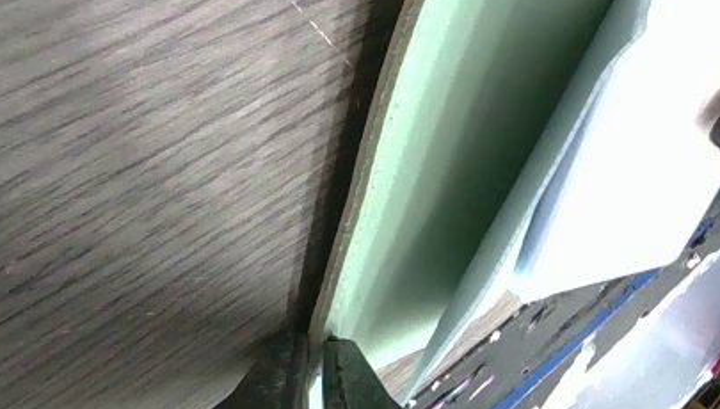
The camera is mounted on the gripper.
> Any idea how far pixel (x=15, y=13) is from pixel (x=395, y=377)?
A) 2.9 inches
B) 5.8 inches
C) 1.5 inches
B)
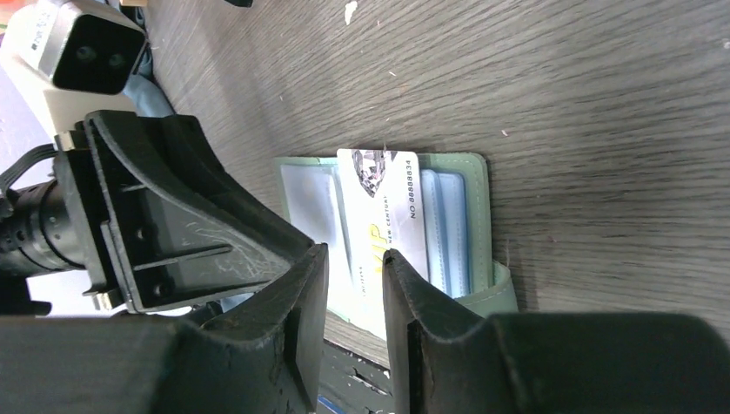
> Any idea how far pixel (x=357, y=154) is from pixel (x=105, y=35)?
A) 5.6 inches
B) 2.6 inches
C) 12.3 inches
A)
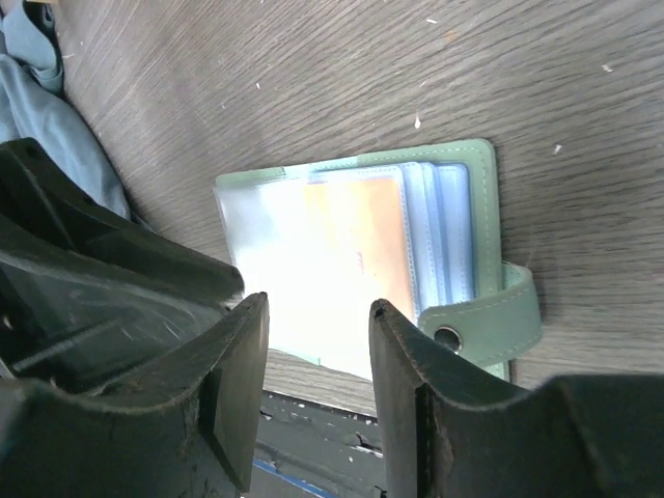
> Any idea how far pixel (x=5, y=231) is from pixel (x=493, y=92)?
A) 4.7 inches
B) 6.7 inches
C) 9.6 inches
B)
